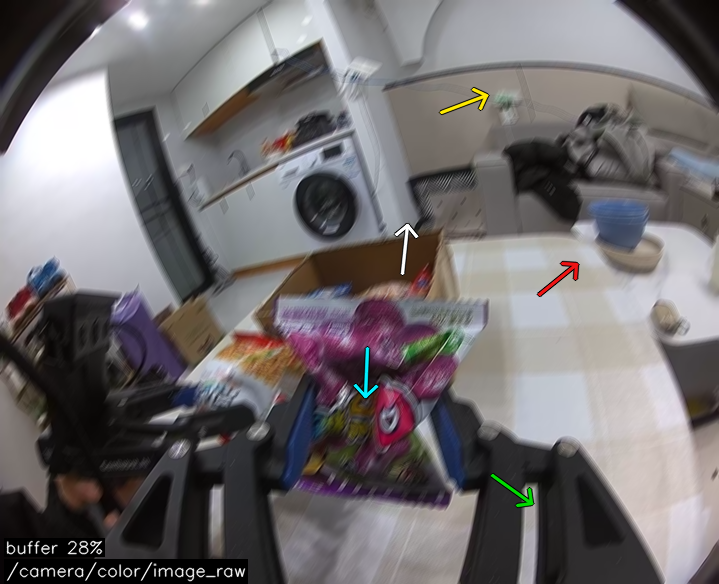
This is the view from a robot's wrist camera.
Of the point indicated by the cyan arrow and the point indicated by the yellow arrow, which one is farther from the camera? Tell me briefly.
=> the point indicated by the yellow arrow
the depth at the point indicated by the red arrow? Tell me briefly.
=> Estimated at 389 mm.
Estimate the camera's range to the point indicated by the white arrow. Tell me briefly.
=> Around 2026 mm.
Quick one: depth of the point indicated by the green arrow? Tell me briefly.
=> Around 150 mm.
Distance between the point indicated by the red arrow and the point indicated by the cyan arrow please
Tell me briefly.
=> Straight line: 481 mm.
